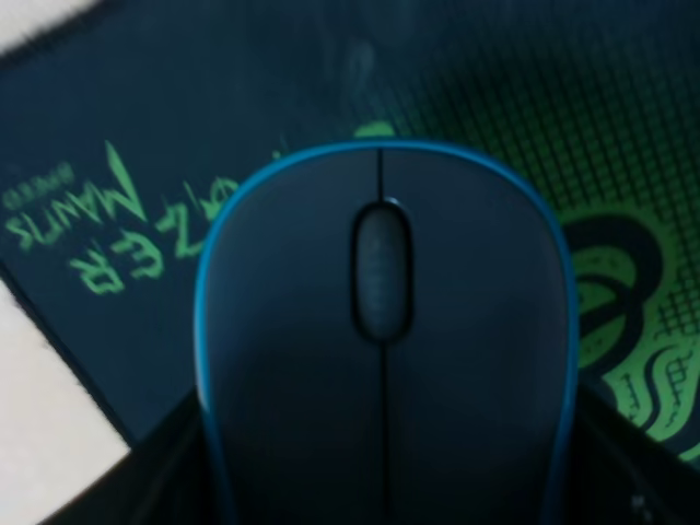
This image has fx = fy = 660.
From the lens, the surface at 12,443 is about 9.0 in away.
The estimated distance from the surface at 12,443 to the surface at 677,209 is 8.6 in.
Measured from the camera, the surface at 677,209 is 6.8 in away.
